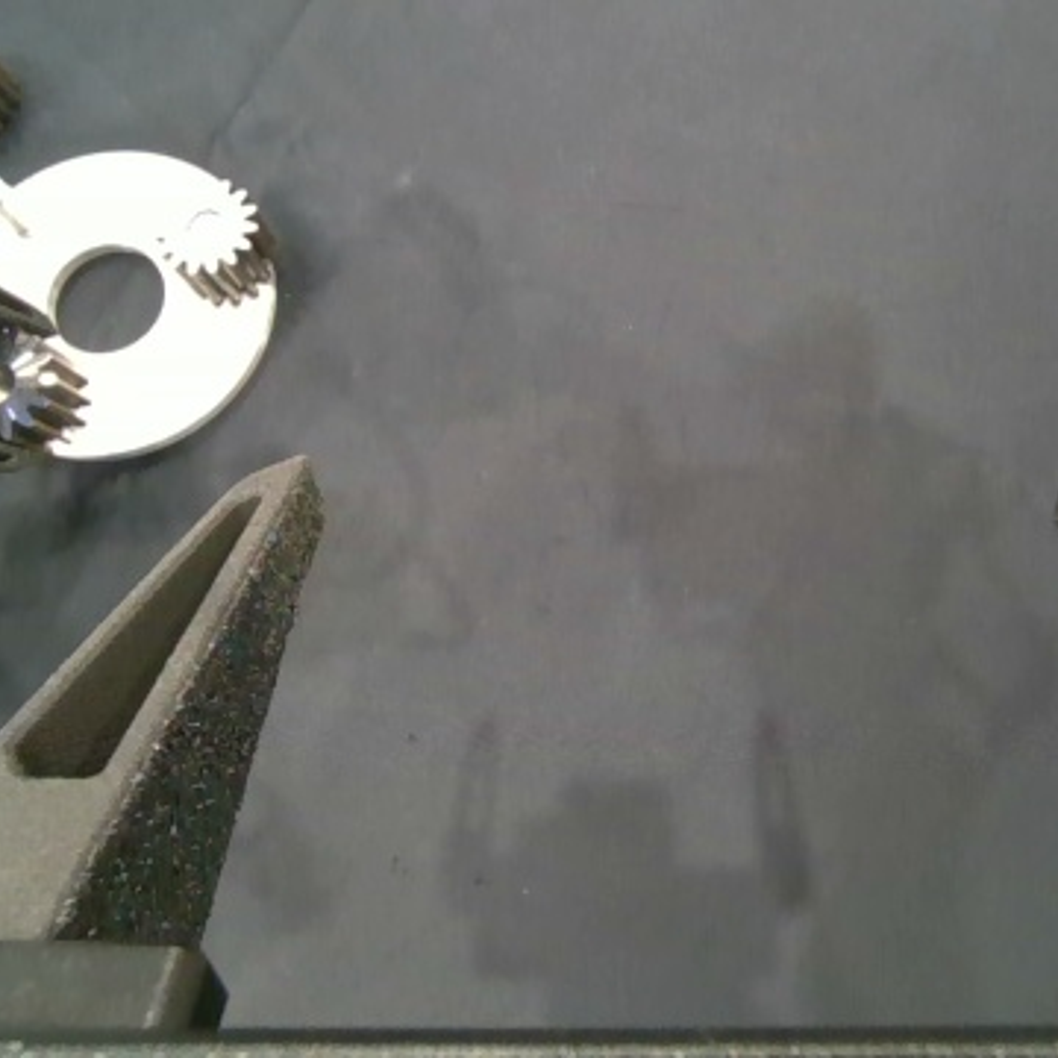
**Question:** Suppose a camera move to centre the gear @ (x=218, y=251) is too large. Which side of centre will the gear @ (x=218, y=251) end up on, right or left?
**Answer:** right

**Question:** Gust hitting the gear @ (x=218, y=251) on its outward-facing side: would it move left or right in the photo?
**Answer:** right

